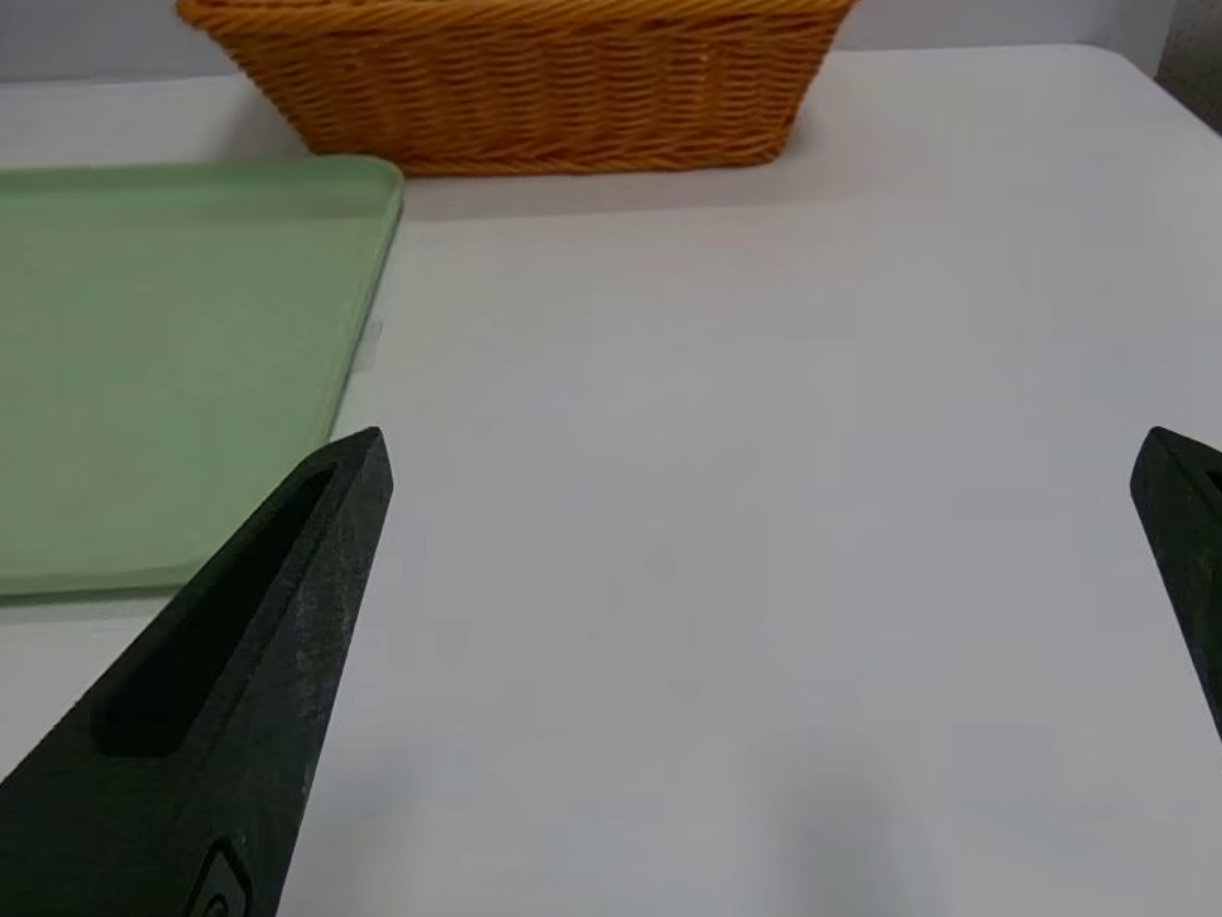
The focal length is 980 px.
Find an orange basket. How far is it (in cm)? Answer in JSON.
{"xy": [523, 78], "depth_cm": 41.0}
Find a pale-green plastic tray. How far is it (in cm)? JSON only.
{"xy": [29, 356], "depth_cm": 34.6}
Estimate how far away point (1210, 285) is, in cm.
37.2
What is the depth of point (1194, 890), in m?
0.197
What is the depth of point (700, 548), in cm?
27.2
